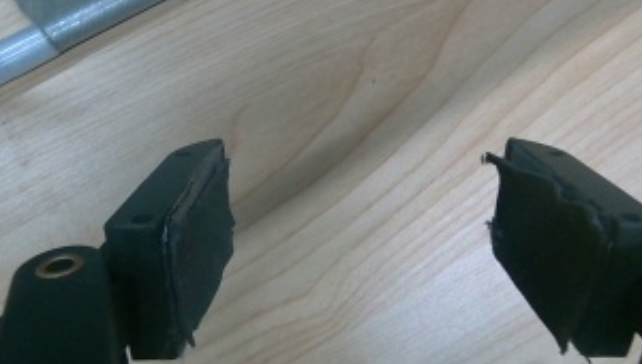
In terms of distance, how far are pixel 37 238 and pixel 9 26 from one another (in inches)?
2.89

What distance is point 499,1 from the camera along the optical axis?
17.8 centimetres

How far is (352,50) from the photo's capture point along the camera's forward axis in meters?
0.17

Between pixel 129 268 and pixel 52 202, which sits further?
pixel 52 202

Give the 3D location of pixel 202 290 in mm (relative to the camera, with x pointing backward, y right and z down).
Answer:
(-90, -23, 21)

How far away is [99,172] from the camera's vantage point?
160 mm

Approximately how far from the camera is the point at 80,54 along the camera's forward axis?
16.4cm

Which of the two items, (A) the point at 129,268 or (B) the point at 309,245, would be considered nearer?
(A) the point at 129,268

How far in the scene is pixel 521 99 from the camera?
17.4 centimetres

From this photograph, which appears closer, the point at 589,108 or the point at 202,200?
the point at 202,200

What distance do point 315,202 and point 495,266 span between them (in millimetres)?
69

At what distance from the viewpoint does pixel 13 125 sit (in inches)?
6.29

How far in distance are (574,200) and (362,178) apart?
9.0 cm

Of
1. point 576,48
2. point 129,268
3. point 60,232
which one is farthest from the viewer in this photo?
point 576,48

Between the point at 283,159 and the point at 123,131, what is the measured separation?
5.6 cm

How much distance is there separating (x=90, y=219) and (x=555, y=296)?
0.14m

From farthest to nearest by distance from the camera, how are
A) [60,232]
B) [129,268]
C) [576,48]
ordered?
1. [576,48]
2. [60,232]
3. [129,268]

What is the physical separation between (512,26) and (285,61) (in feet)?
0.29

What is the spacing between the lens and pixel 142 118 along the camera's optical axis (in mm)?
163

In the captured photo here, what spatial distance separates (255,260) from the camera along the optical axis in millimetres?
161

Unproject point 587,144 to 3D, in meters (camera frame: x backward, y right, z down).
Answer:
(-0.174, 0.102, -0.014)

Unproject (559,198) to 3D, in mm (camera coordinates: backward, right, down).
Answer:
(-85, 44, 3)

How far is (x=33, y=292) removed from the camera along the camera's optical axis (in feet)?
0.22
